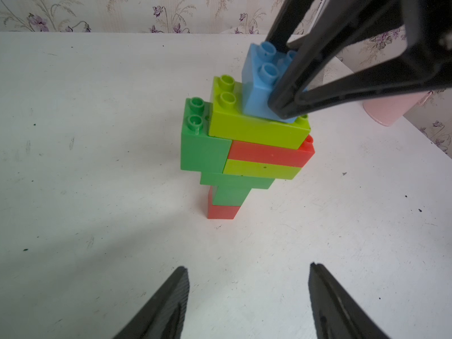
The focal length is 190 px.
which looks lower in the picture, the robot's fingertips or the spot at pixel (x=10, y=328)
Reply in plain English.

In the picture, the spot at pixel (x=10, y=328) appears lower than the robot's fingertips.

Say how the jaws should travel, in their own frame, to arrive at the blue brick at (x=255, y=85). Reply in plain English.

0.1 cm to the right, 8.0 cm up and 2.7 cm forward from the fingertips.

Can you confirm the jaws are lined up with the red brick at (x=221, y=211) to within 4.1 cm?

no

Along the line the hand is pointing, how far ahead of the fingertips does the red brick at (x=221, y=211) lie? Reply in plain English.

10.7 cm forward.

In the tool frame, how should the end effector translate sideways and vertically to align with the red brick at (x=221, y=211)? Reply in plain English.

The alignment correction needed for the red brick at (x=221, y=211) in the tool frame is 3.4 cm to the left and 5.0 cm down.

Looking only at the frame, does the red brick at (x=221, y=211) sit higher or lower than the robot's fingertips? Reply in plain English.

In the frame, the red brick at (x=221, y=211) appears higher than the robot's fingertips.

